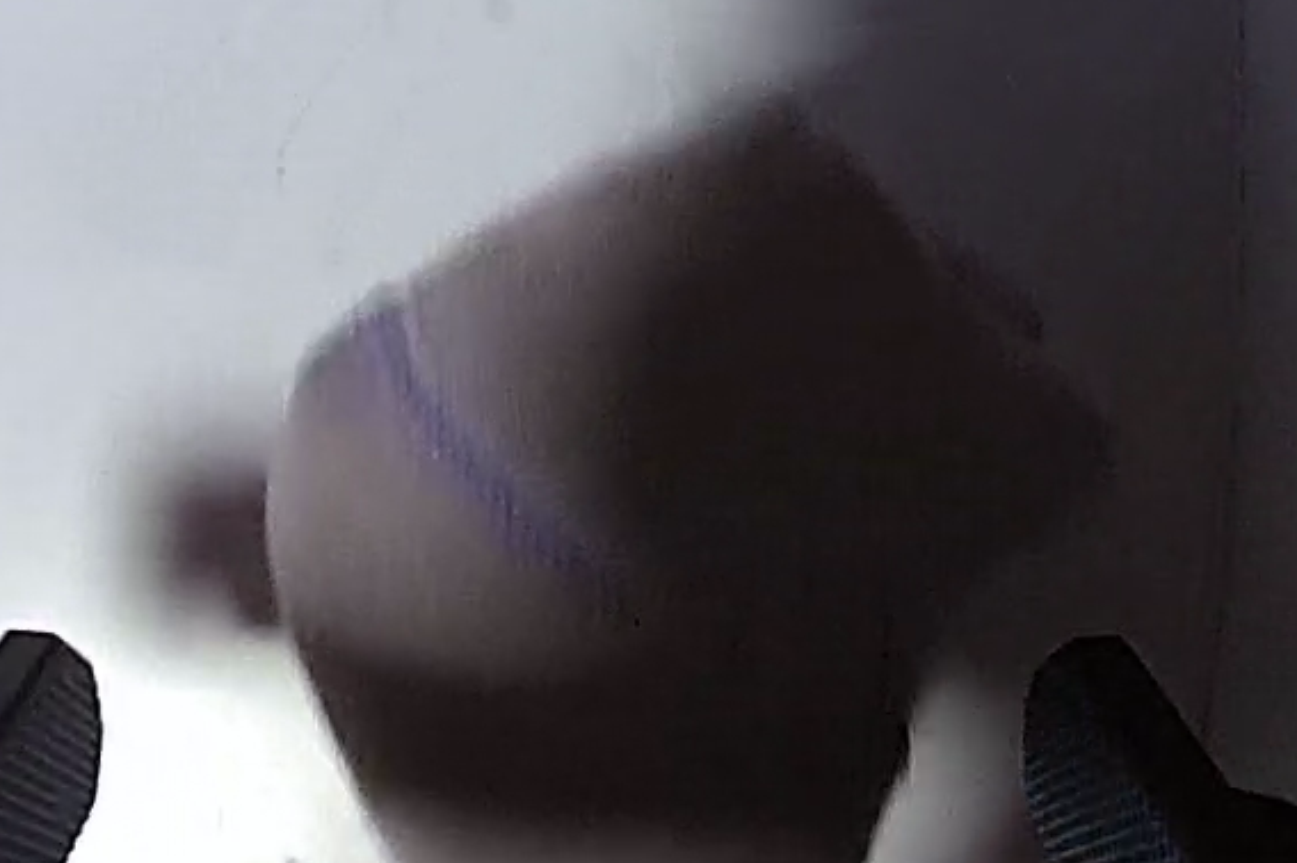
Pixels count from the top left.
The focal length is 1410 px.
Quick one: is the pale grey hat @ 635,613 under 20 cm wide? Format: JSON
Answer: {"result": true}
